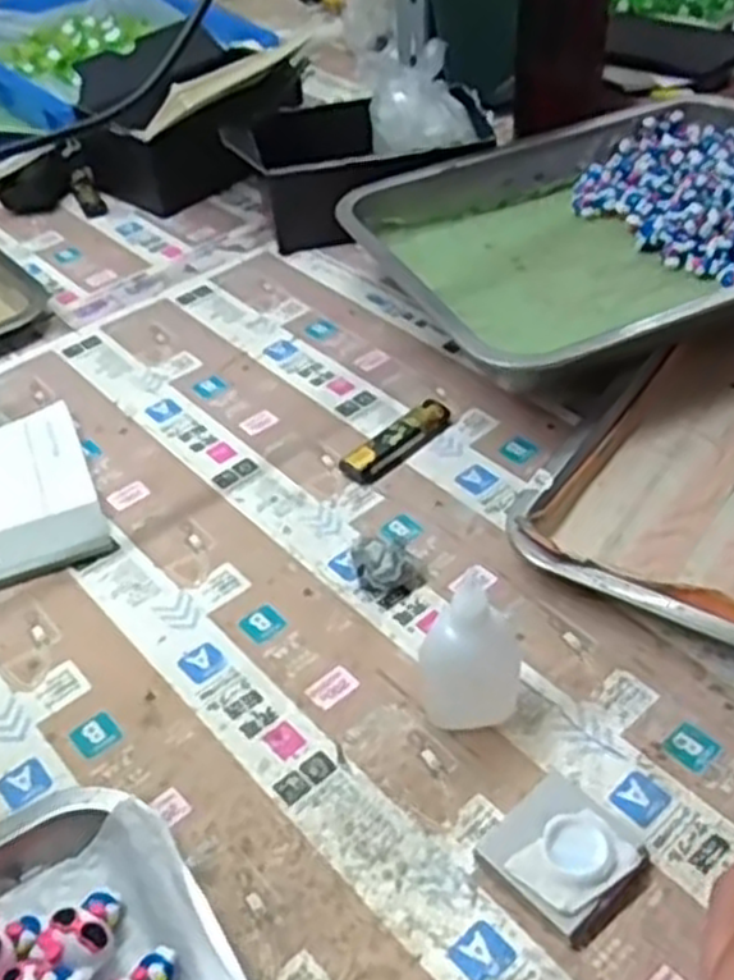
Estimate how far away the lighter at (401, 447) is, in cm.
58.7
